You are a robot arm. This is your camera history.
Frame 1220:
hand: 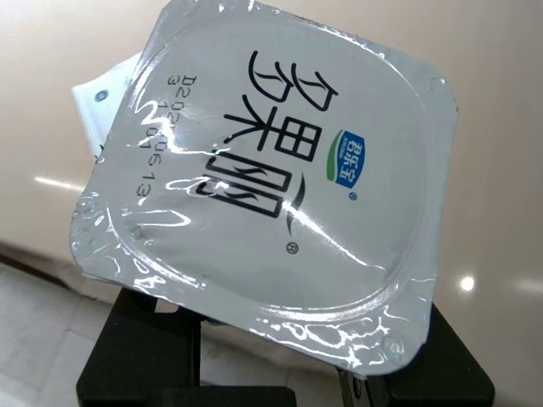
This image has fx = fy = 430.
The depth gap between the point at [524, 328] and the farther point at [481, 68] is 7.4 cm.
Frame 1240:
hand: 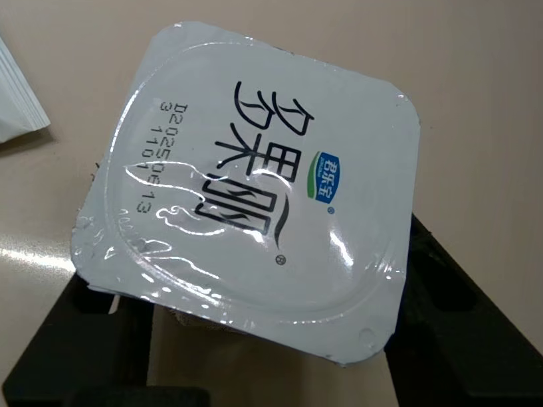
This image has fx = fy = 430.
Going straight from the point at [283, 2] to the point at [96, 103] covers 10.2 cm.
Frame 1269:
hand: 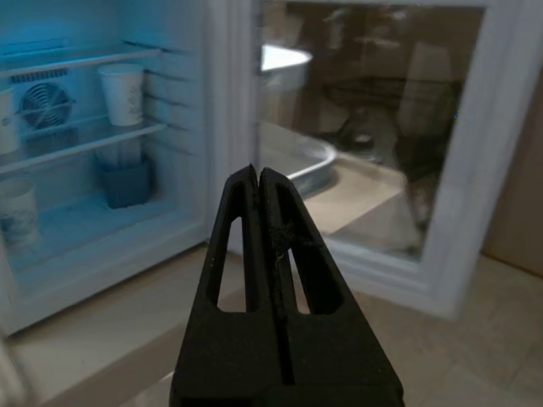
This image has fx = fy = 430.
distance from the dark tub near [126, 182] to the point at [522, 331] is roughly 201.5 cm
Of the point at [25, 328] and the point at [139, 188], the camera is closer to the point at [25, 328].
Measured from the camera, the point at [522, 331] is 207.3 cm away.
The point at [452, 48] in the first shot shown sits 33.6 cm from the camera.
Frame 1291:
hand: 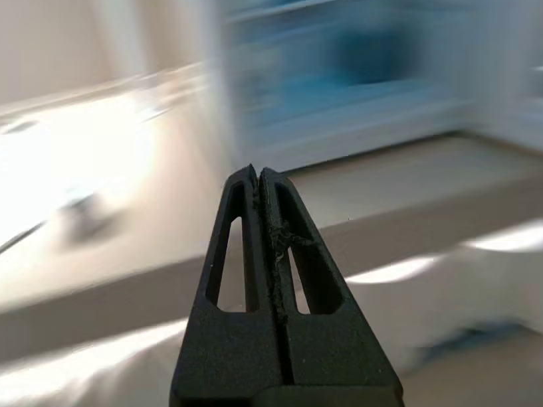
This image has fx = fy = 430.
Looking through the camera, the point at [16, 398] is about 70.0 cm away.
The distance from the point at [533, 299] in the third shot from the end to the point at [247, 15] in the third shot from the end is 15.9 cm.
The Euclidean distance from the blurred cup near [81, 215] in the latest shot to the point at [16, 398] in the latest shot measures 41.8 cm.
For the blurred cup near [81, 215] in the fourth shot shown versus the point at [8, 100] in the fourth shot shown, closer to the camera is the blurred cup near [81, 215] in the fourth shot shown.
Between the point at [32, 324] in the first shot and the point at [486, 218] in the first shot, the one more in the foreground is the point at [486, 218] in the first shot.
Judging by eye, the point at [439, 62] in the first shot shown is 33.3 cm from the camera.
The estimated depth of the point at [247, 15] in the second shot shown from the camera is 19.1 cm.
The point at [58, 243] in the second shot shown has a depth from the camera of 12.5 cm.
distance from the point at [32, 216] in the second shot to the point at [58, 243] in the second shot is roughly 1.2 cm
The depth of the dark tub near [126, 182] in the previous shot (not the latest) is 72.6 cm.
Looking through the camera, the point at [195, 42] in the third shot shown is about 59.2 cm away.
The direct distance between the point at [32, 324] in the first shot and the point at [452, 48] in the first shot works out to 131.1 cm.
